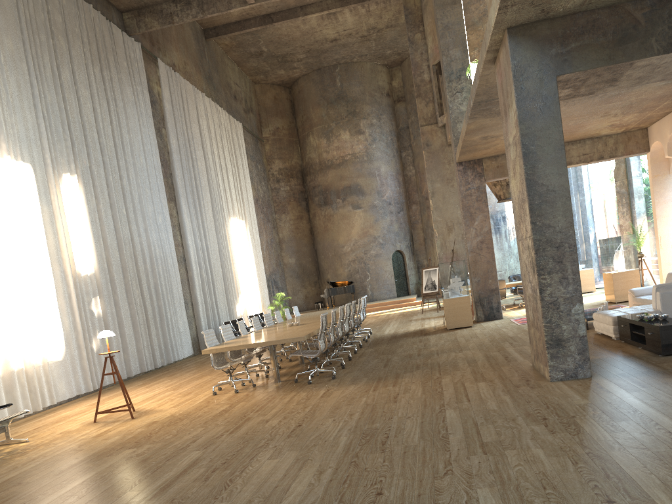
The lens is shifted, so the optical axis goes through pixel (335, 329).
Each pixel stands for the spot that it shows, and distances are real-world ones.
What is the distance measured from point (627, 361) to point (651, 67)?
3307 millimetres

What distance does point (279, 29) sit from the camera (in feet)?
73.9

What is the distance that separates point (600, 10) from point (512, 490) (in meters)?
5.19

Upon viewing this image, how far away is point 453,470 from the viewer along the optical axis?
4125mm

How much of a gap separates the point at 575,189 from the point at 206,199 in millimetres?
33150

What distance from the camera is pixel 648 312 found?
27.6 feet

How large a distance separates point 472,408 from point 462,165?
935 cm

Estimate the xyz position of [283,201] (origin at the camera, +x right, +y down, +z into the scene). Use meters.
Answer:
(-2.58, -6.34, 28.53)

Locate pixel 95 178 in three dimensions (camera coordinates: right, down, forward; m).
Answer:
(-5.23, -3.28, 12.53)

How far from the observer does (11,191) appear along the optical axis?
32.5ft

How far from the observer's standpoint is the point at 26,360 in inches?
383

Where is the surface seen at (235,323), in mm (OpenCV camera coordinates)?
(-3118, -190, 17854)

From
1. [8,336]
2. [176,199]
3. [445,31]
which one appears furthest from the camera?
[176,199]

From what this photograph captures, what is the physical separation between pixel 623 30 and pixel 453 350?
5416mm

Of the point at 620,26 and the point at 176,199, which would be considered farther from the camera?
the point at 176,199

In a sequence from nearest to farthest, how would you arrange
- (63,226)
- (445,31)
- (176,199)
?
1. (63,226)
2. (445,31)
3. (176,199)

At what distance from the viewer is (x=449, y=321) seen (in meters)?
13.2

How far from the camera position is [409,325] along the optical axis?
1610cm

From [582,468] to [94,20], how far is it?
1459 centimetres

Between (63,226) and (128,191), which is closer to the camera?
(63,226)

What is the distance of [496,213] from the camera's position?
26657 millimetres

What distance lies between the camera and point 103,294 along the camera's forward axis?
12.2 meters

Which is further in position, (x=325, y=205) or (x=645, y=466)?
(x=325, y=205)
